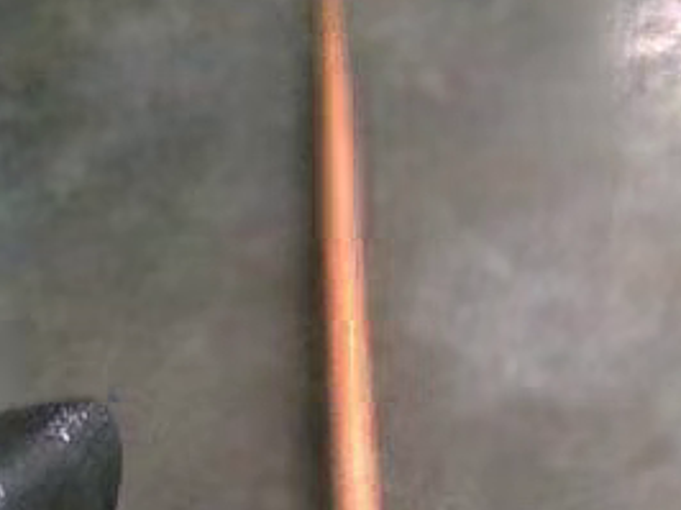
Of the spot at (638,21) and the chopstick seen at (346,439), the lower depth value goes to the chopstick seen at (346,439).
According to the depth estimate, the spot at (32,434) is 83 mm from the camera.
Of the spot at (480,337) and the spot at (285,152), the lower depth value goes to the spot at (480,337).
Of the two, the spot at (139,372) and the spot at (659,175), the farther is the spot at (659,175).
